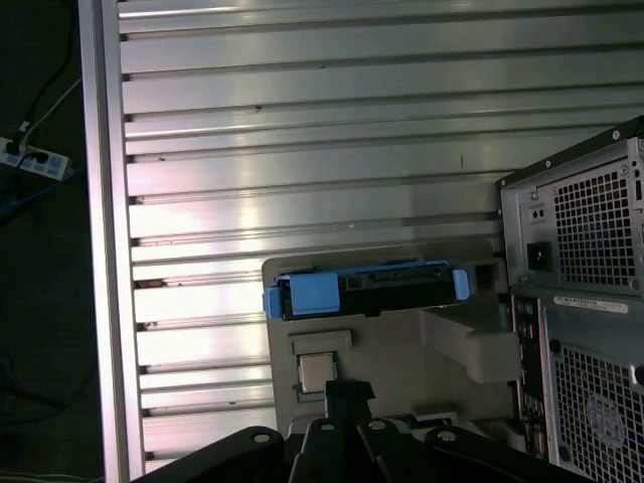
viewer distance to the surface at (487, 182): 387 mm
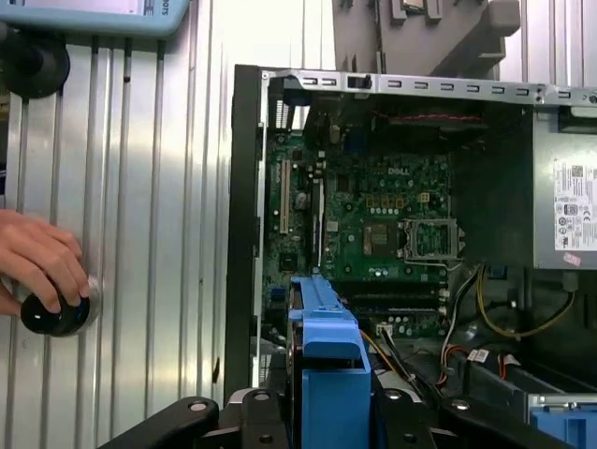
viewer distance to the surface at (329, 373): 117 mm
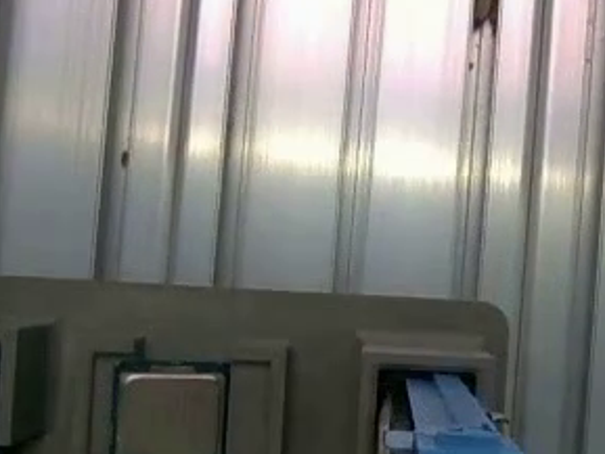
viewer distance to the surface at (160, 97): 292 mm
